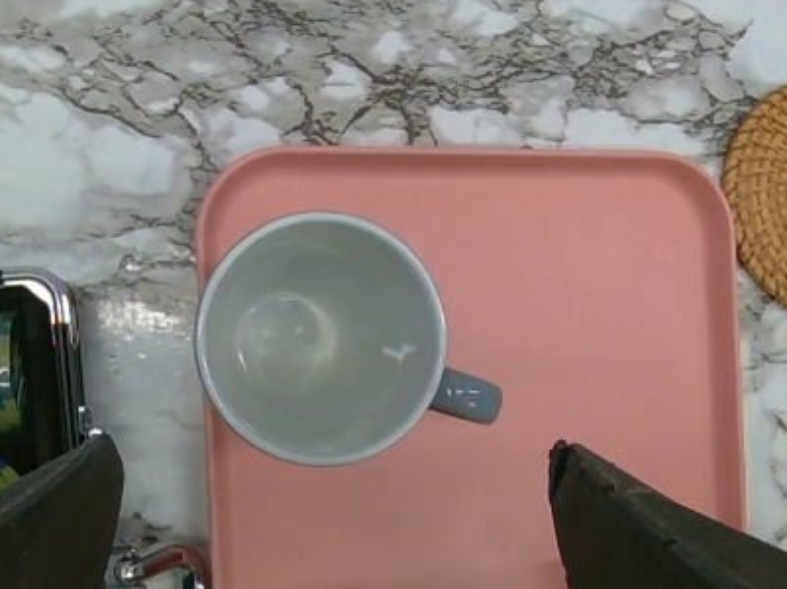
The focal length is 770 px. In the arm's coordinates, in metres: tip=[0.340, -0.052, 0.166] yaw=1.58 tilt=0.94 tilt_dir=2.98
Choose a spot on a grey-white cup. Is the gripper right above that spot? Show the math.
Grey-white cup: pixel (318, 336)
Where the gripper would land: (294, 444)
Gap right in the image ≈ 0.020 m
Gap up in the image ≈ 0.035 m
Image right, in the arm's axes = (cos(yaw), sin(yaw)) = (cos(1.58), sin(1.58)) = (-0.009, 1.000)
Image up, in the arm's axes = (-sin(yaw), cos(yaw)) = (-1.000, -0.009)
Move = gap right × image right + gap up × image up = 0.020 × (-0.009, 1.000) + 0.035 × (-1.000, -0.009) = (-0.035, 0.020) m
Goal = tip + move = (0.340, -0.052) + (-0.035, 0.020) = (0.305, -0.032) m
Length of the move = √((-0.035)² + 0.020²) = 0.040 m
Lined up (within 0.02 m)? 0.040 ≥ 0.02, so no
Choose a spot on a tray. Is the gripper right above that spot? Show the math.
Tray: pixel (597, 277)
Where the gripper would land: (294, 444)
Gap right in the image ≈ 0.138 m
Gap up in the image ≈ 0.062 m
Image right, in the arm's axes = (cos(yaw), sin(yaw)) = (cos(1.58), sin(1.58)) = (-0.009, 1.000)
Image up, in the arm's axes = (-sin(yaw), cos(yaw)) = (-1.000, -0.009)
Move = gap right × image right + gap up × image up = 0.138 × (-0.009, 1.000) + 0.062 × (-1.000, -0.009) = (-0.063, 0.137) m
Goal = tip + move = (0.340, -0.052) + (-0.063, 0.137) = (0.277, 0.085) m
Length of the move = √((-0.063)² + 0.137²) = 0.151 m
Lined up (within 0.02 m)? 0.151 ≥ 0.02, so no
